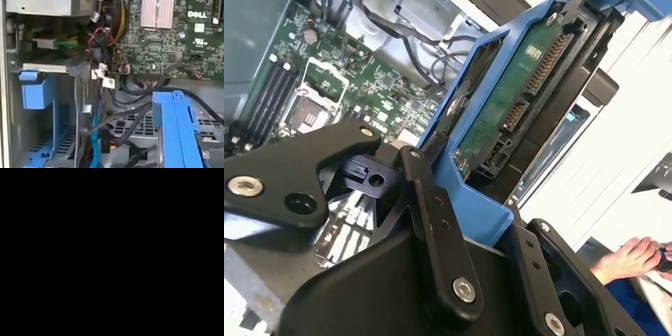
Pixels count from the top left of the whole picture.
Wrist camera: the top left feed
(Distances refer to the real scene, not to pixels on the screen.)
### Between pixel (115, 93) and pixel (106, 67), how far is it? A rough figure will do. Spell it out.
seventy-five millimetres

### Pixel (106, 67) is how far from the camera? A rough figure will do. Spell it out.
four hundred thirty-seven millimetres

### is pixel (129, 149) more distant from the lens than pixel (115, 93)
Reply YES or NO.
NO

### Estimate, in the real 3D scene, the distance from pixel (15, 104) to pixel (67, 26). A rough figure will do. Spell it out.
one hundred forty-four millimetres

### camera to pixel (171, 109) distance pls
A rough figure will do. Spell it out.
two hundred thirteen millimetres

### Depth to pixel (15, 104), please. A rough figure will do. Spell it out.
three hundred seventy-five millimetres

